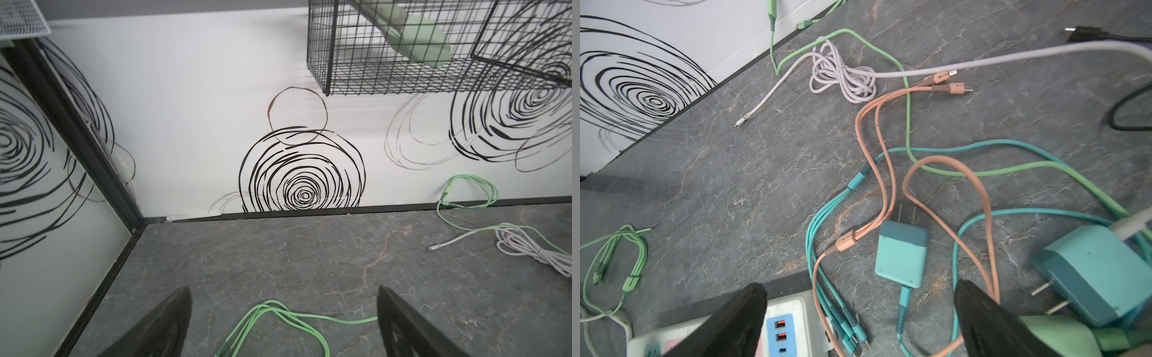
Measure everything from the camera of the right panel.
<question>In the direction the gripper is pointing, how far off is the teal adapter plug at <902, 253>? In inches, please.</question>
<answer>2.4 inches</answer>
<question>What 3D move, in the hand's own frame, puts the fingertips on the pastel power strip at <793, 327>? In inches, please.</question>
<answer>2.4 inches left, then 4.6 inches down, then 1.9 inches forward</answer>
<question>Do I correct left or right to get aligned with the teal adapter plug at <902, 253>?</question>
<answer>right</answer>
